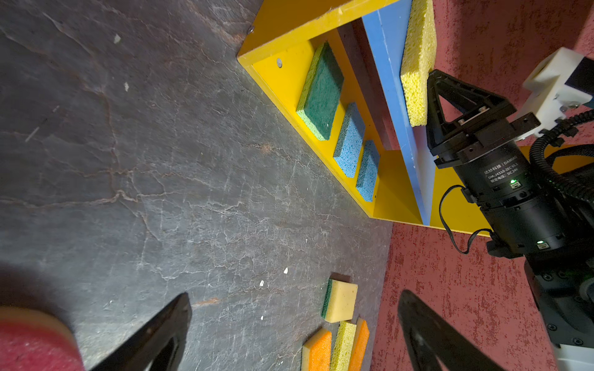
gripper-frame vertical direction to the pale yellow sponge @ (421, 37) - Up
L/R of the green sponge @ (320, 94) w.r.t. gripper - Right
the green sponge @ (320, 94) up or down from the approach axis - Up
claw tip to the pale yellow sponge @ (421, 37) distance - 241 mm
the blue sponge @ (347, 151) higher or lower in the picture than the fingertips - Higher
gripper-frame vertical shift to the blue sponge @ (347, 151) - Down 37 mm
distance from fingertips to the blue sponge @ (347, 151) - 333 mm
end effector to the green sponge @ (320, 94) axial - 258 mm
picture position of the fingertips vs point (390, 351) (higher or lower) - Higher
